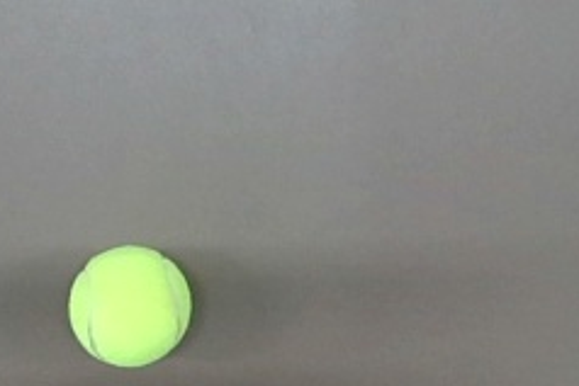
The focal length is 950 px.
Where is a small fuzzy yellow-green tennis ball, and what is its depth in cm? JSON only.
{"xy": [132, 302], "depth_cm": 47.4}
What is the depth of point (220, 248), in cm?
52.7
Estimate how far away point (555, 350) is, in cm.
54.0
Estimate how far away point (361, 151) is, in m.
0.521
